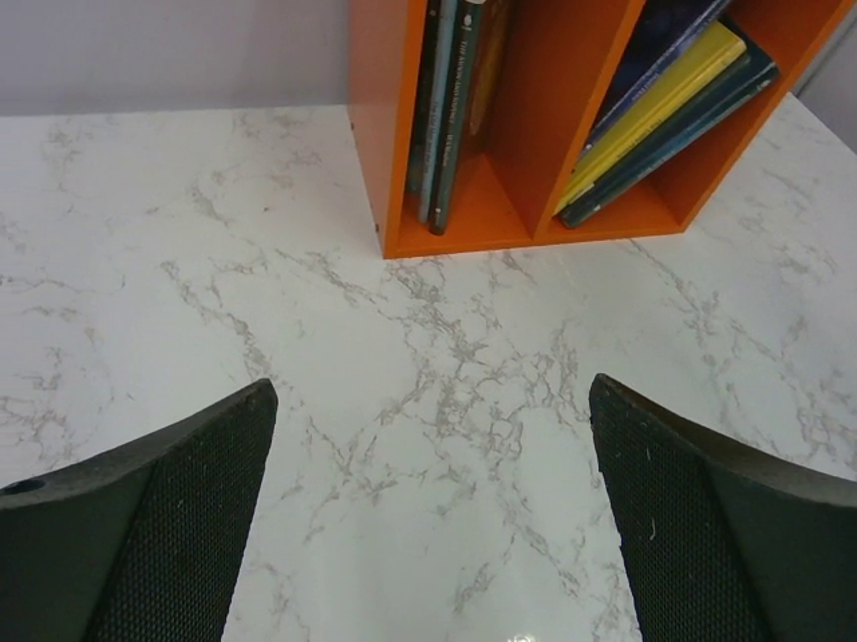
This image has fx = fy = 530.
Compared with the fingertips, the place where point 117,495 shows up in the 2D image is lower.
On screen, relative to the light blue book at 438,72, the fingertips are lower.
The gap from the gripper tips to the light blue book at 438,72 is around 0.316 meters.
